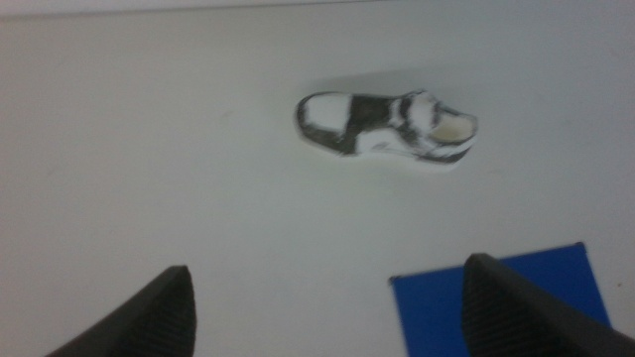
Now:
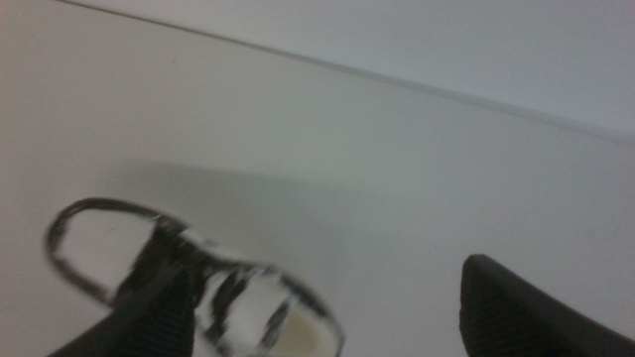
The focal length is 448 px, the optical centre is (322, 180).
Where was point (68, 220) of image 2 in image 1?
[304, 105]
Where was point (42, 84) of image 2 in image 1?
[254, 53]
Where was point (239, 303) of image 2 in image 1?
[413, 109]
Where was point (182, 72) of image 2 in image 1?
[321, 28]
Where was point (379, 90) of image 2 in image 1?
[438, 7]
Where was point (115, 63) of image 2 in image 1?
[285, 33]
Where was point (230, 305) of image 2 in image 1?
[408, 111]
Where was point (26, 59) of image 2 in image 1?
[241, 42]
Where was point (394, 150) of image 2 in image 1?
[460, 39]
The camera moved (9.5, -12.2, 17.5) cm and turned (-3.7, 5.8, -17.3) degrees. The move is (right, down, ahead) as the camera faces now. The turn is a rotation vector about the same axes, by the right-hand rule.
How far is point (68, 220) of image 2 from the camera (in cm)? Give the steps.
Match in image 1: (304, 105)
Lens distortion: small
With the camera's turn undone = (304, 105) rotated by (3.7, -5.8, 17.3) degrees = (286, 66)
Parallax in x = 286 − 68 = 218 px
Pixels from centre = 286 − 322 = -36 px
Depth = (focal length × move right − pixels from centre × move ahead) / parallax = (448 × 9.5 − (-36) × 17.5) / 218 = (4256 − (-630)) / 218 = 4886 / 218 = 22.4 cm
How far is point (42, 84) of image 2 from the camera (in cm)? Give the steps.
Match in image 1: (254, 53)
Lens distortion: small
With the camera's turn undone = (254, 53) rotated by (3.7, -5.8, 17.3) degrees = (253, -3)
Parallax in x = 253 − 42 = 211 px
Pixels from centre = 253 − 322 = -69 px
Depth = (focal length × move right − pixels from centre × move ahead) / parallax = (448 × 9.5 − (-69) × 17.5) / 211 = (4256 − (-1207.5)) / 211 = 5463.5 / 211 = 25.9 cm
